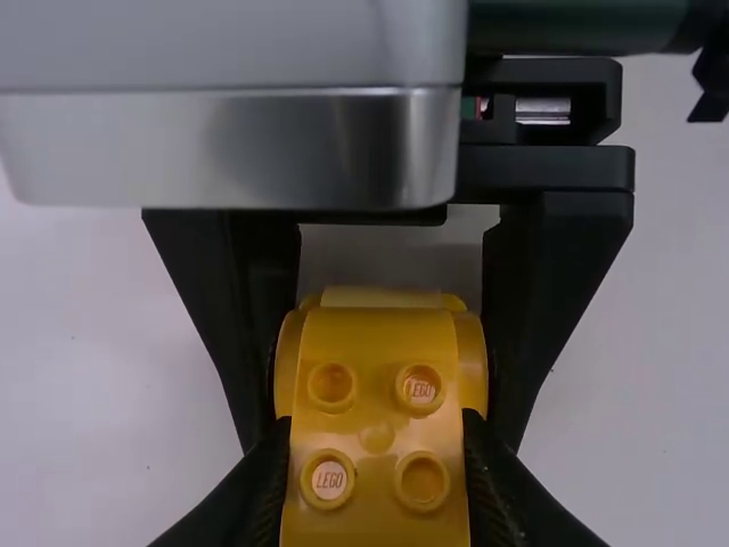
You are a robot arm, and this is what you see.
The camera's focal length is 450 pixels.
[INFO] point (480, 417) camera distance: 87 mm
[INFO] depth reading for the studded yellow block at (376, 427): 82 mm
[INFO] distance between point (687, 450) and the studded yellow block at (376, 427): 105 mm
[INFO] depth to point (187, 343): 150 mm
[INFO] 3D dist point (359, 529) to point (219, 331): 52 mm
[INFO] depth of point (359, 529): 75 mm
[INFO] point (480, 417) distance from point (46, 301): 158 mm
